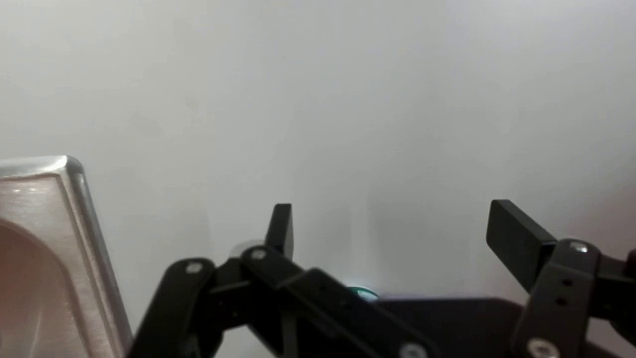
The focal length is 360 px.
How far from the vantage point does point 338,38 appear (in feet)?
0.65

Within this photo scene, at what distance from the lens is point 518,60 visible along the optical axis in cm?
20.8

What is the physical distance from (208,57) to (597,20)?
0.22 meters

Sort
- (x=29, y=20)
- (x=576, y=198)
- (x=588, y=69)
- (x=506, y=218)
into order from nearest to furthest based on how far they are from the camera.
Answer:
(x=506, y=218) → (x=29, y=20) → (x=588, y=69) → (x=576, y=198)

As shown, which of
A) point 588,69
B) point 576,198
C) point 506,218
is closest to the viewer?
point 506,218

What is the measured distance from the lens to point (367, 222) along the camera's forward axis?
242mm

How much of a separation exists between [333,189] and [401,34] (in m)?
0.10

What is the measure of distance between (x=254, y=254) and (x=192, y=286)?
2.1 cm

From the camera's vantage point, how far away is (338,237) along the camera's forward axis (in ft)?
0.80

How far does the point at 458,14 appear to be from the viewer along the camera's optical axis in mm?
198

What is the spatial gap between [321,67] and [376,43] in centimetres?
3.3

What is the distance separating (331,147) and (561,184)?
0.508 ft

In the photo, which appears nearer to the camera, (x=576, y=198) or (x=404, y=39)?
(x=404, y=39)

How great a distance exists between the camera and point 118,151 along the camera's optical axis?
0.22 meters

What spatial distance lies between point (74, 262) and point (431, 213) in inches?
9.39

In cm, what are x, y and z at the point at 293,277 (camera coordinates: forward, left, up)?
(9.8, 0.6, -2.6)

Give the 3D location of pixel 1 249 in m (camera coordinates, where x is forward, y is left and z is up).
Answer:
(0.242, 0.207, -0.046)

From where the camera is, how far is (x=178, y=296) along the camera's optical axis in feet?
0.31

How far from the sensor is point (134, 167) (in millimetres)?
221

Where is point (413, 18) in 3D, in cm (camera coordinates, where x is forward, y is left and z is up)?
(19.8, -5.2, 8.8)

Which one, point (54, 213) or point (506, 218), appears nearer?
point (506, 218)

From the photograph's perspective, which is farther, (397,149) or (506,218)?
(397,149)

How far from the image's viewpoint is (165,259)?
0.804 feet
